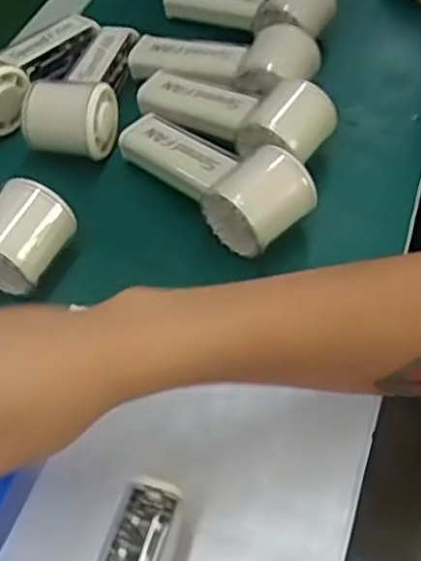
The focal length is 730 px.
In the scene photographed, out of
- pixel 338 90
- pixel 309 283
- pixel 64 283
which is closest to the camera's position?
pixel 309 283

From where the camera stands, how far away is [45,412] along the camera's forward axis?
12.09 inches

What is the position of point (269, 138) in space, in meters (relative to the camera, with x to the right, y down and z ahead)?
(0.042, -0.101, 0.504)

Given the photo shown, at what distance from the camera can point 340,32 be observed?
0.665m

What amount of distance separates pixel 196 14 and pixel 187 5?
0.47 inches

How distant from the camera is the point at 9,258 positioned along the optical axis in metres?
0.446

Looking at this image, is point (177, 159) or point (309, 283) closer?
point (309, 283)

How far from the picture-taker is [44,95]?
53.8 cm

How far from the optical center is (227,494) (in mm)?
394

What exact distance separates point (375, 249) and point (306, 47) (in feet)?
0.589

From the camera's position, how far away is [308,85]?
50.6 cm

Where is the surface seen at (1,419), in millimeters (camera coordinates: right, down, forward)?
(-87, 57, 304)

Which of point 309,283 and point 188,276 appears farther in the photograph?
point 188,276

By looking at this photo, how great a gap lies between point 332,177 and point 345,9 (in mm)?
263

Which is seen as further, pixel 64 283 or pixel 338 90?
pixel 338 90

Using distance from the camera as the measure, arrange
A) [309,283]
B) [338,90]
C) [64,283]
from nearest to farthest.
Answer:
[309,283]
[64,283]
[338,90]

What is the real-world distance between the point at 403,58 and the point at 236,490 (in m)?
0.426

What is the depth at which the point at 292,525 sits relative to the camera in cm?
38.2

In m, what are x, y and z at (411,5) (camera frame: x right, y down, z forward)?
(0.192, -0.263, 0.676)

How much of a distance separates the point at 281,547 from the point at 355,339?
0.118m

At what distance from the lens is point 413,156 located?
56.1 cm

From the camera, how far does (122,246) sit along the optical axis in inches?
19.88

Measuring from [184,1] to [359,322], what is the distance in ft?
1.394
